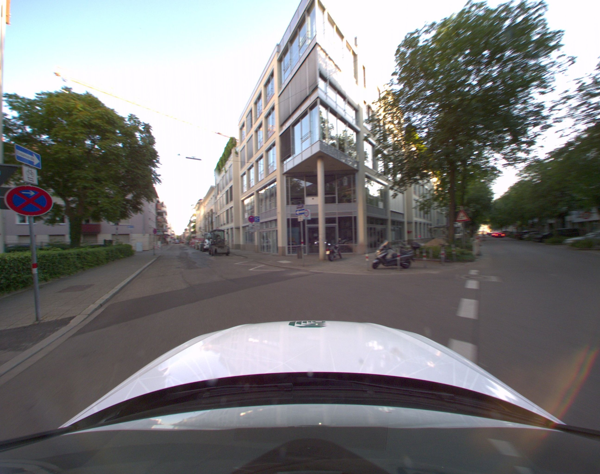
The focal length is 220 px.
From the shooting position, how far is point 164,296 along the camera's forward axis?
255 inches

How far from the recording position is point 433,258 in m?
13.7

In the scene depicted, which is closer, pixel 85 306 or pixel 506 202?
pixel 85 306

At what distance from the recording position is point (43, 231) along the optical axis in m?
30.4

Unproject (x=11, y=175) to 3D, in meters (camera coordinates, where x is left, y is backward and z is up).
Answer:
(5.64, -4.32, 1.15)

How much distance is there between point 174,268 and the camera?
1307 centimetres

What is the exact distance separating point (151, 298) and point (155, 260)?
54.3ft

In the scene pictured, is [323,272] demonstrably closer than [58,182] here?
Yes

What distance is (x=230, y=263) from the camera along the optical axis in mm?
14488

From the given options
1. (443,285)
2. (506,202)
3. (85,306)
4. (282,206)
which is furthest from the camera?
(506,202)

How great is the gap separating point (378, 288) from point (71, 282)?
1164cm

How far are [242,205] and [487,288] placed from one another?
27004mm

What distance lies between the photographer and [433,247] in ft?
48.4

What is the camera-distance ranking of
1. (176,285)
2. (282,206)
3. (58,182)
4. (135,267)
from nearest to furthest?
(176,285), (135,267), (282,206), (58,182)

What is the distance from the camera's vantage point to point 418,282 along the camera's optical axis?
24.7 feet

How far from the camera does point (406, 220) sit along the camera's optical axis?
2794 cm

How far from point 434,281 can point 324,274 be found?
4103 mm

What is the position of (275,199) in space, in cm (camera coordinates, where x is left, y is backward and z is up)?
(251, -1973, 312)

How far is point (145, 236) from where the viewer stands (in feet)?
118

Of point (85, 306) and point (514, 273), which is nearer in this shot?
point (85, 306)

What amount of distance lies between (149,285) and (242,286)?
3790mm

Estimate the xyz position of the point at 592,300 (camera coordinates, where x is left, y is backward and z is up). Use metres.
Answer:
(-6.38, -4.97, -1.41)

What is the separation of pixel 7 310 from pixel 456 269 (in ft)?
49.3
